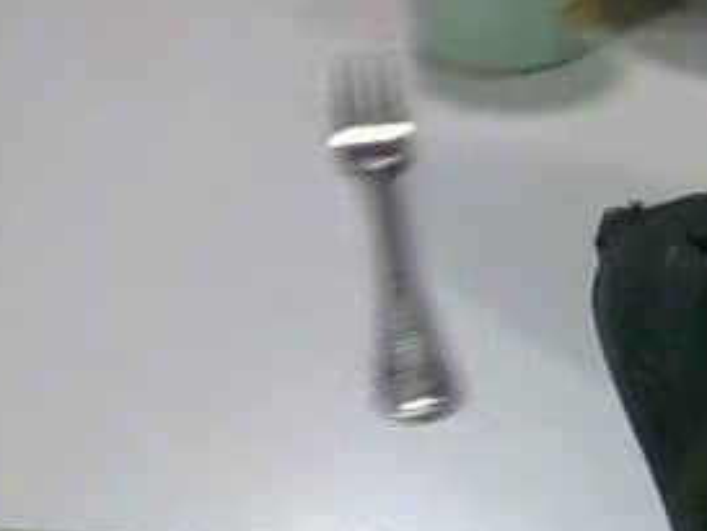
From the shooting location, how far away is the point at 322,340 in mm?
307

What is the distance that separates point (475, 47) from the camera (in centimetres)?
44.4

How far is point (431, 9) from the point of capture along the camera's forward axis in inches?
17.54

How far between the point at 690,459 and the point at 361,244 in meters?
0.26

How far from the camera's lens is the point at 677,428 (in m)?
0.09

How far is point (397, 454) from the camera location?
270 millimetres

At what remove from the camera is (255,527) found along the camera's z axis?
0.25m

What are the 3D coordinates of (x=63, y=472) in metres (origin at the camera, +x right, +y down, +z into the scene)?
(-0.074, 0.054, 0.268)

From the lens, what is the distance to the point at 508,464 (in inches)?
10.44

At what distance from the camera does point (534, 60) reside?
44.6cm

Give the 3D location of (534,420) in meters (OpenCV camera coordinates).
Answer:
(0.044, 0.038, 0.276)

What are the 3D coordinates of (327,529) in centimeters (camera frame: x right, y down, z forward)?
(-0.7, 6.1, 25.2)

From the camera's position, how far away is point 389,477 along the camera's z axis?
0.27 meters
